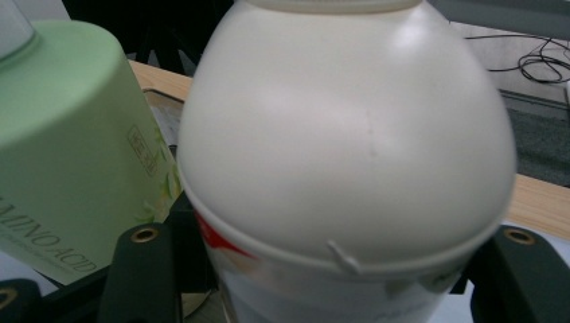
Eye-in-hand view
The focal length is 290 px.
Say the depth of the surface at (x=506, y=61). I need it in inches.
58.9 inches
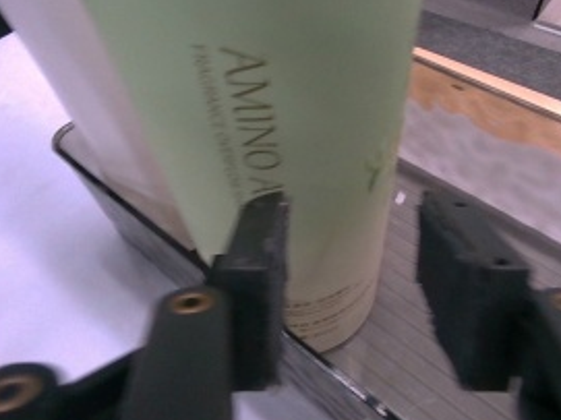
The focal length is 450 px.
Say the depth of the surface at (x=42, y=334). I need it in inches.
9.4 inches
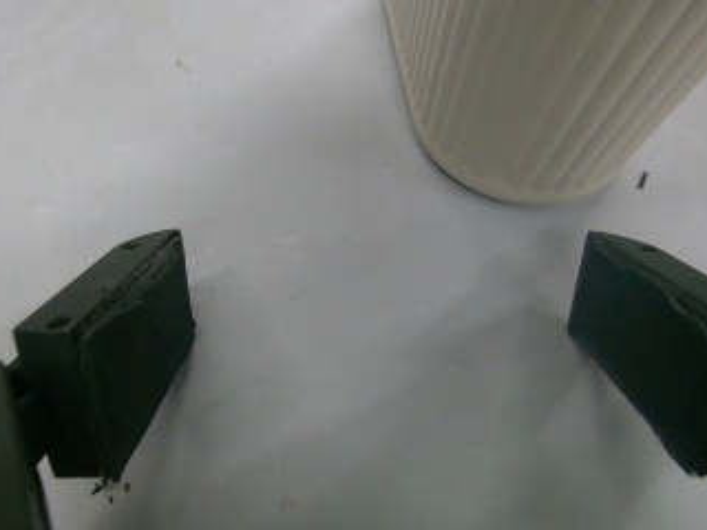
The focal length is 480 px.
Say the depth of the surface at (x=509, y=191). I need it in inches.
4.4 inches
